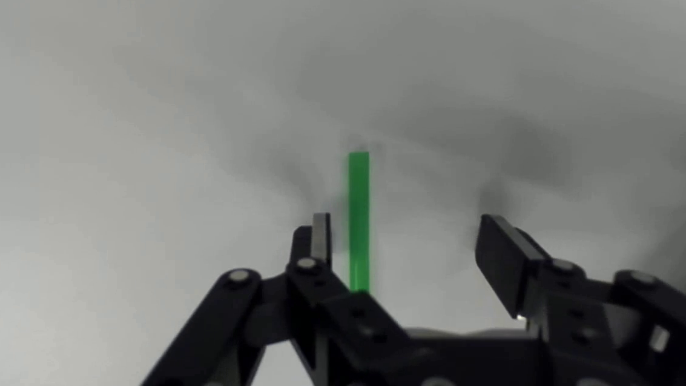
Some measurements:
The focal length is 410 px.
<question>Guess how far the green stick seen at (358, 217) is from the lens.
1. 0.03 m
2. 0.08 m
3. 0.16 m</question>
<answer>3</answer>
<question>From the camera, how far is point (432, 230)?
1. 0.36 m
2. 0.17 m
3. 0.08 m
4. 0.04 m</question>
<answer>2</answer>
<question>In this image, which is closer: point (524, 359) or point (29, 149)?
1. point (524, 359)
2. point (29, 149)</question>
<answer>1</answer>
